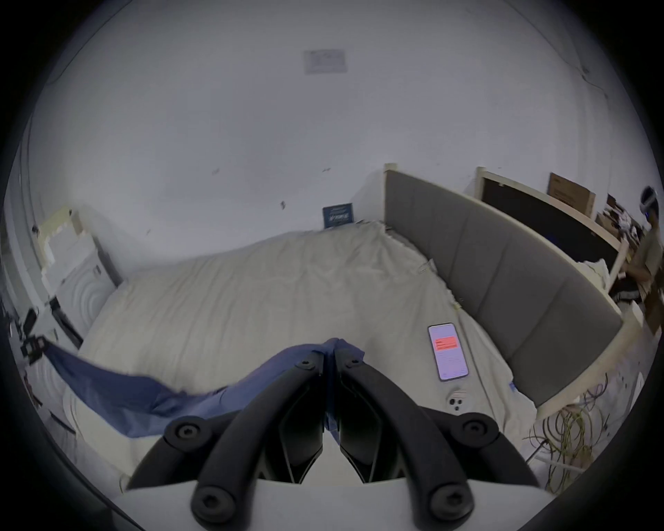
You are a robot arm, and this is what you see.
Distance of the spot at pixel (302, 304) from the lens?
1) 636 millimetres 2) 975 millimetres 3) 415 millimetres

1)

Distance of the spot at pixel (381, 153) from the lens?
1) 985 millimetres 2) 10060 millimetres 3) 2137 millimetres 4) 4636 millimetres

1)

Distance of the spot at pixel (203, 232) from the lens?
1) 1052 millimetres 2) 492 millimetres 3) 2253 millimetres

1)

Distance of the spot at pixel (249, 221) from the lens?
1) 2331 millimetres 2) 1079 millimetres

2)

